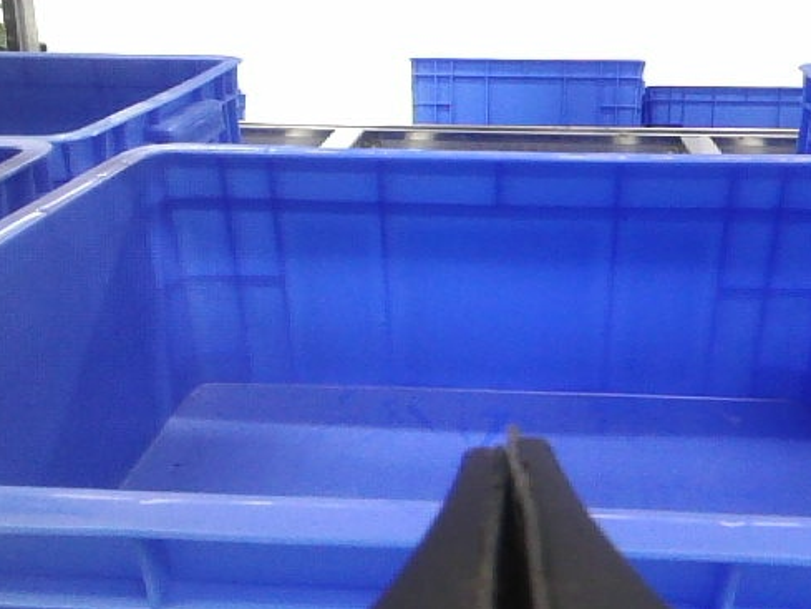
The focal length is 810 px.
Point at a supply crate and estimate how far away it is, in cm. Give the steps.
Position in the image: (455, 92)
Edge pixels: (413, 91), (642, 93)
Span in the image = sqrt((642 - 413)^2 + (93 - 91)^2) = 229 px
Physical span: about 42.0 cm
Depth = focal length * physical span / span in the image = 810 * 42.0 / 229 = 148.6 cm
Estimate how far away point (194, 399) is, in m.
0.522
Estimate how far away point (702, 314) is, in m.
0.501
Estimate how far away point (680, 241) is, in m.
0.482
